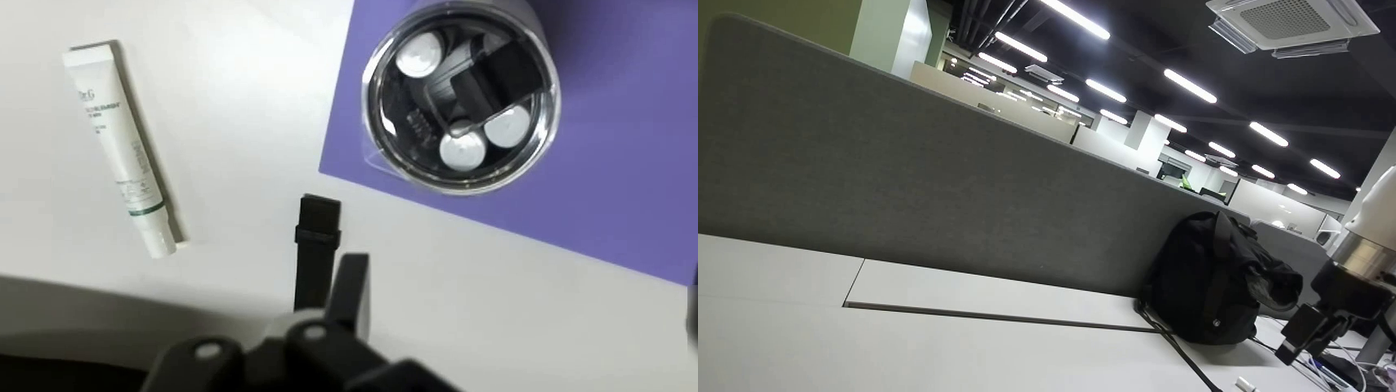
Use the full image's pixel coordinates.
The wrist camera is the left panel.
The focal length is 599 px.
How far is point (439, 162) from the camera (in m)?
0.275
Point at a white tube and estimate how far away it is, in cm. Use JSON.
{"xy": [120, 151], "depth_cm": 38.5}
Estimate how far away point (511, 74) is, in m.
0.253
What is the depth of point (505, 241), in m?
0.399
